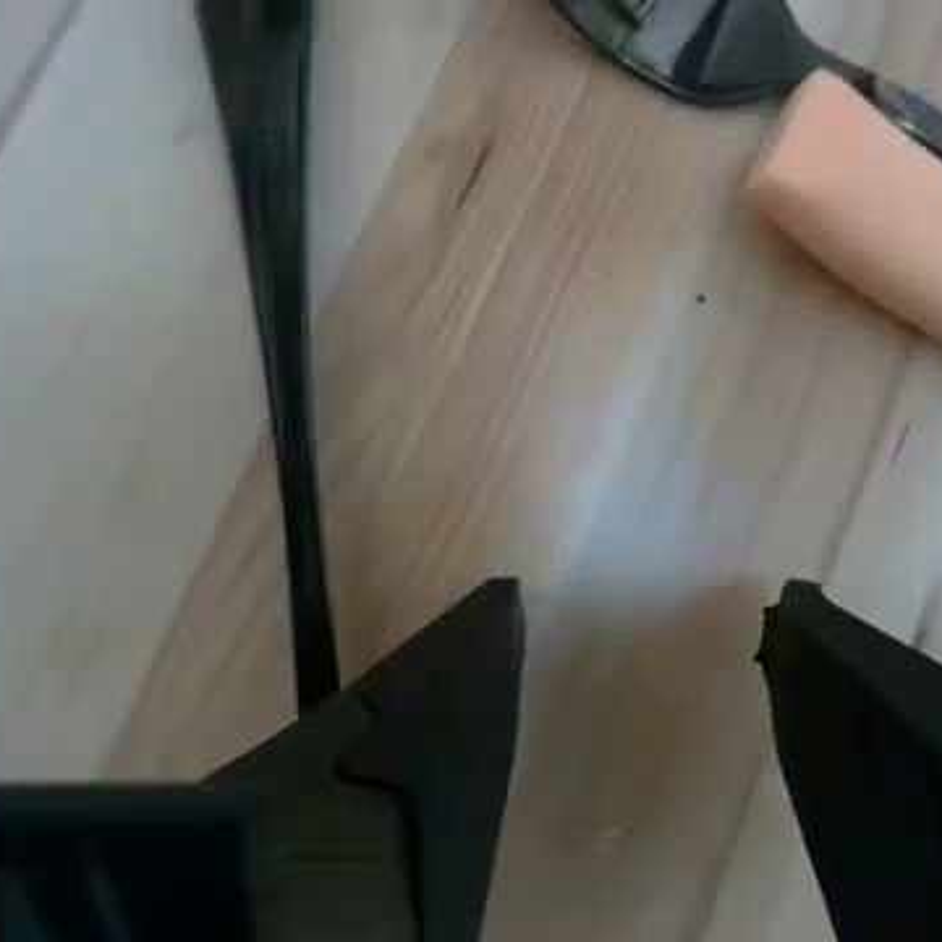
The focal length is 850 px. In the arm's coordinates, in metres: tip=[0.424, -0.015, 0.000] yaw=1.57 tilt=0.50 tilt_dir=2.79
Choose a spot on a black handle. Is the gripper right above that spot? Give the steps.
Black handle: at (281, 312)
Where the gripper would land: (642, 619)
Offset right in the picture: about -0.046 m
Offset up in the picture: about 0.036 m
Picture right, in the arm's axes = (cos(yaw), sin(yaw)) = (cos(1.57), sin(1.57)) = (0.001, 1.000)
Picture up, in the arm's axes = (-sin(yaw), cos(yaw)) = (-1.000, 0.001)
Move = offset right * picture right + offset up * picture up = -0.046 * (0.001, 1.000) + 0.036 * (-1.000, 0.001) = (-0.036, -0.046) m
Target = tip + move = (0.424, -0.015) + (-0.036, -0.046) = (0.388, -0.061) m
Length of the move = sqrt((-0.036)^2 + (-0.046)^2) = 0.058 m
Lined up (within 0.02 m)? 0.058 >= 0.02, so no
